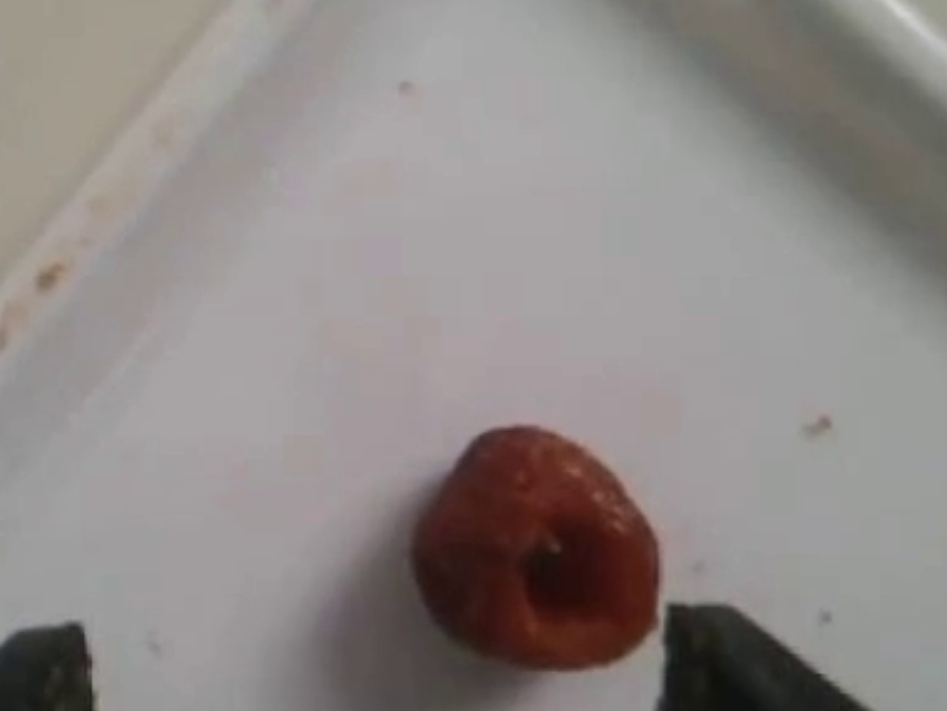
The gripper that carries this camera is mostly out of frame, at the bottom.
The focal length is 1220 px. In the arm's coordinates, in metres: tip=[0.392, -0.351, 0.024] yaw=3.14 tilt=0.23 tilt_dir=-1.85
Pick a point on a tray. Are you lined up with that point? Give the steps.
Tray: pixel (558, 137)
Spot straight below the gripper: (352, 587)
Offset right in the image ≈ 0.025 m
Offset up in the image ≈ 0.057 m
Image right, in the arm's axes = (cos(yaw), sin(yaw)) = (cos(3.14), sin(3.14)) = (-1.000, 0.002)
Image up, in the arm's axes = (-sin(yaw), cos(yaw)) = (-0.002, -1.000)
Move = offset right · image right + offset up · image up = 0.025 · (-1.000, 0.002) + 0.057 · (-0.002, -1.000) = (-0.025, -0.057) m
Target = tip + move = (0.392, -0.351) + (-0.025, -0.057) = (0.367, -0.408) m
Distance to move = √((-0.025)² + (-0.057)²) = 0.062 m
Lined up (within 0.02 m)? 0.062 ≥ 0.02, so no
